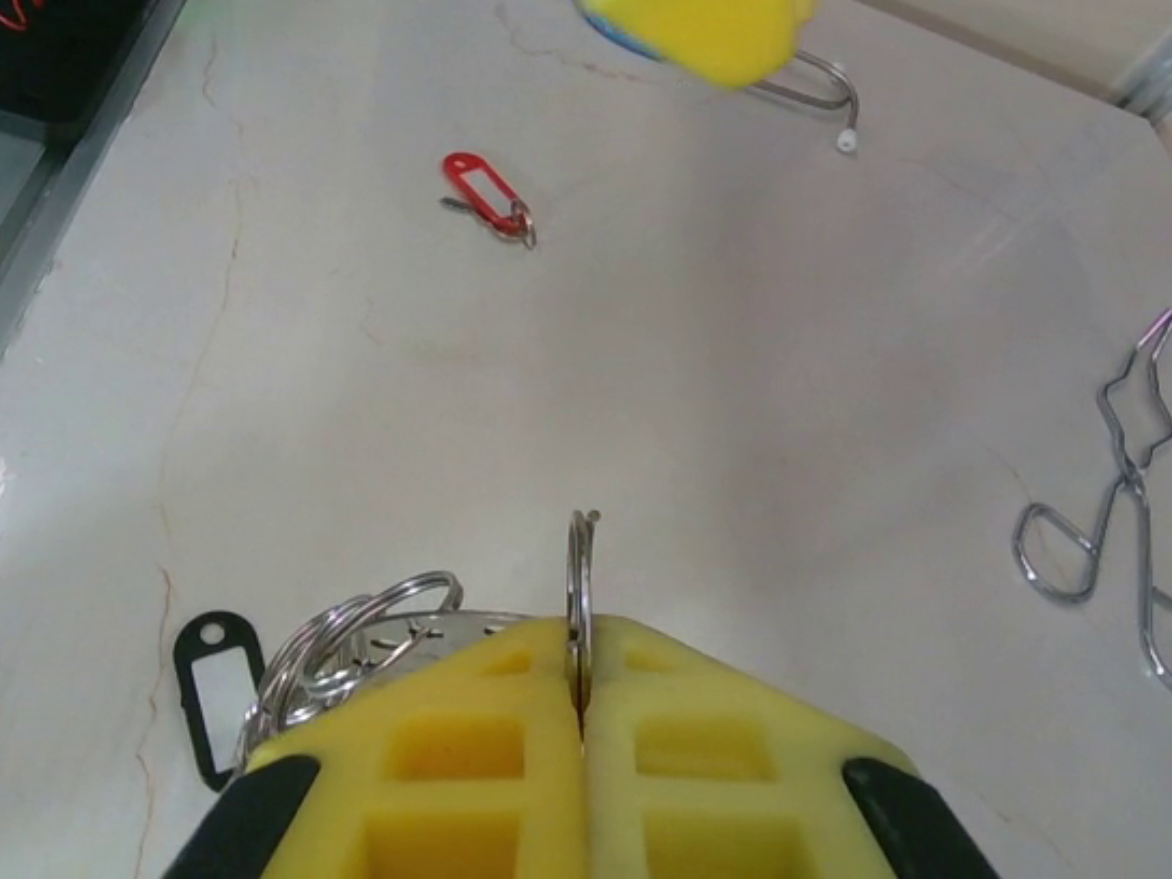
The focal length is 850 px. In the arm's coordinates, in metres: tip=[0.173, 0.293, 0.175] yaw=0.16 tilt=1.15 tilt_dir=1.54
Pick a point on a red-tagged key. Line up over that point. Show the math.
Red-tagged key: at (487, 197)
Spot straight below the gripper: (340, 845)
Gap right in the picture ≈ 0.022 m
Gap up in the picture ≈ 0.249 m
Picture right, in the arm's axes = (cos(yaw), sin(yaw)) = (cos(0.16), sin(0.16)) = (0.987, 0.159)
Picture up, in the arm's axes = (-sin(yaw), cos(yaw)) = (-0.159, 0.987)
Move = gap right × picture right + gap up × picture up = 0.022 × (0.987, 0.159) + 0.249 × (-0.159, 0.987) = (-0.018, 0.249) m
New position = tip + move = (0.173, 0.293) + (-0.018, 0.249) = (0.155, 0.542) m
Distance to move = √((-0.018)² + 0.249²) = 0.250 m
Lined up before moving (within 0.02 m)? 0.250 ≥ 0.02, so no
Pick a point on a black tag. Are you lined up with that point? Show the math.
Black tag: at (214, 668)
Spot straight below the gripper: (340, 845)
Gap right in the picture ≈ -0.041 m
Gap up in the picture ≈ 0.041 m
Picture right, in the arm's axes = (cos(yaw), sin(yaw)) = (cos(0.16), sin(0.16)) = (0.987, 0.159)
Picture up, in the arm's axes = (-sin(yaw), cos(yaw)) = (-0.159, 0.987)
Move = gap right × picture right + gap up × picture up = -0.041 × (0.987, 0.159) + 0.041 × (-0.159, 0.987) = (-0.047, 0.034) m
New position = tip + move = (0.173, 0.293) + (-0.047, 0.034) = (0.126, 0.327) m
Distance to move = √((-0.047)² + 0.034²) = 0.058 m
Lined up (within 0.02 m)? 0.058 ≥ 0.02, so no
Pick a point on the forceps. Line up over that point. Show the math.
Forceps: at (1145, 556)
Spot straight below the gripper: (340, 845)
Gap right in the picture ≈ 0.348 m
Gap up in the picture ≈ 0.133 m
Picture right, in the arm's axes = (cos(yaw), sin(yaw)) = (cos(0.16), sin(0.16)) = (0.987, 0.159)
Picture up, in the arm's axes = (-sin(yaw), cos(yaw)) = (-0.159, 0.987)
Move = gap right × picture right + gap up × picture up = 0.348 × (0.987, 0.159) + 0.133 × (-0.159, 0.987) = (0.322, 0.187) m
New position = tip + move = (0.173, 0.293) + (0.322, 0.187) = (0.495, 0.480) m
Distance to move = √(0.322² + 0.187²) = 0.372 m
Lined up before moving (within 0.02 m)? 0.372 ≥ 0.02, so no
